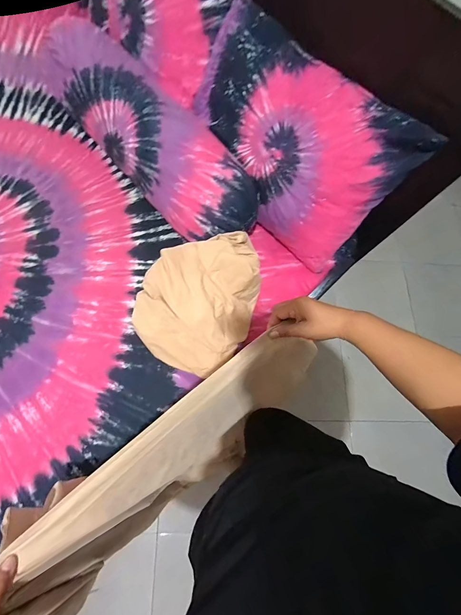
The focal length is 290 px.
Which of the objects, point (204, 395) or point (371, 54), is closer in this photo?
point (204, 395)

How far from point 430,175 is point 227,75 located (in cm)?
62.2

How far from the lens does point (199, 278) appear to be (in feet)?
2.455

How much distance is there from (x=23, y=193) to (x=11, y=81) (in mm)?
501

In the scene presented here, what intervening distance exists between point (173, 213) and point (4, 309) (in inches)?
21.31

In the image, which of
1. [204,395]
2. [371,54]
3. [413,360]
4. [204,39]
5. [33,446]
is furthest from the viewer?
[204,39]

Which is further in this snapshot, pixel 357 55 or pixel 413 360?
pixel 357 55

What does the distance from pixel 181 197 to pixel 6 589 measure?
770mm

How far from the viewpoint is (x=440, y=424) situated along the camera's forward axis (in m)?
0.353

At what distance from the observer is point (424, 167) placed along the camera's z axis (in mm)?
791

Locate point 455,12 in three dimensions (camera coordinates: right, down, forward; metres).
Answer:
(0.424, -0.558, 0.557)

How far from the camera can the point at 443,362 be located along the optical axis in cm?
34.6

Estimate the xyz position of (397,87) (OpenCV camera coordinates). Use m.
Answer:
(0.427, -0.561, 0.748)

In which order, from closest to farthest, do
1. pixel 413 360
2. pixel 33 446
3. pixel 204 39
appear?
pixel 413 360 < pixel 33 446 < pixel 204 39

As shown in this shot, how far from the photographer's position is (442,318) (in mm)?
1758

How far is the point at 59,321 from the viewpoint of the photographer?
2.573 ft

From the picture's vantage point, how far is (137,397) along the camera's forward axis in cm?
73.4

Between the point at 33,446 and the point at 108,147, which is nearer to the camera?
the point at 33,446

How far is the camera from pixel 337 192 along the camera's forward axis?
753 millimetres

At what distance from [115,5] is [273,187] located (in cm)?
79.4

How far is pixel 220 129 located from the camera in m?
0.835

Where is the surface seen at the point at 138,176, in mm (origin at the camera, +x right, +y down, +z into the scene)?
(-271, -385, 839)

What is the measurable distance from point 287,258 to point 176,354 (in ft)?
1.519
